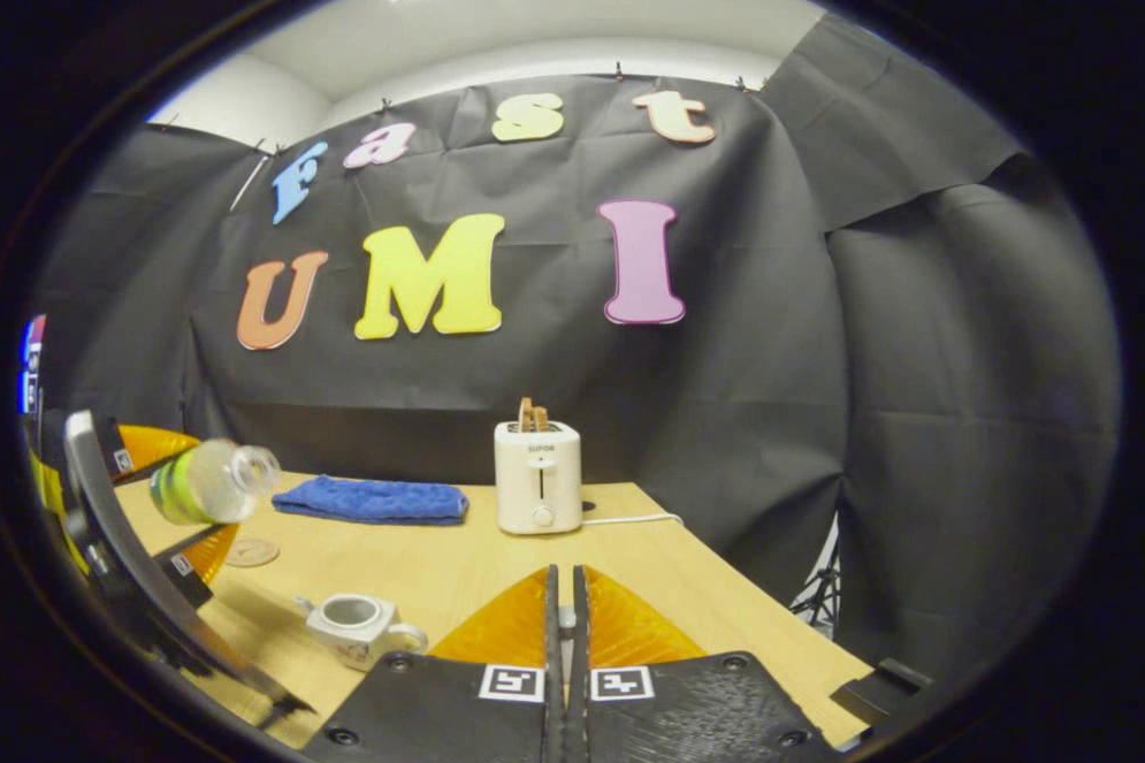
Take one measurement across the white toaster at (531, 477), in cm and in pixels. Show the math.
Physical span: about 12.1 cm
Edges: (496, 478), (580, 476)
Apparent span = sqrt((580 - 496)^2 + (478 - 476)^2) = 84 px
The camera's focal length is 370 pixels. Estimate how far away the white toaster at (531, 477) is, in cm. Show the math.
Depth = focal length * physical span / apparent span = 370 * 12.1 / 84 = 53.3 cm
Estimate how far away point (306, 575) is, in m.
0.310
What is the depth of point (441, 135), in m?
0.767
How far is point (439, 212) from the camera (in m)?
0.750
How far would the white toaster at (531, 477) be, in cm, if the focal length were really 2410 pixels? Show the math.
Depth = focal length * physical span / apparent span = 2410 * 12.1 / 84 = 347.2 cm
